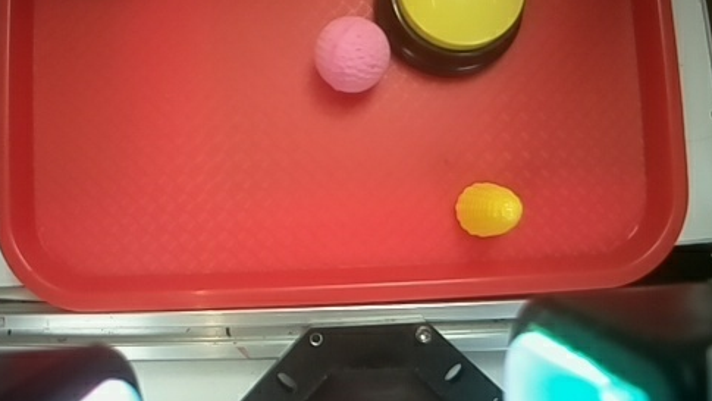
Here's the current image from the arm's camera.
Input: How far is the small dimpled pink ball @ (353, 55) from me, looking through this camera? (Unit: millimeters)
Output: About 257 mm
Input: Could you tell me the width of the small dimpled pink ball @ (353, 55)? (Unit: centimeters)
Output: About 4.1 cm
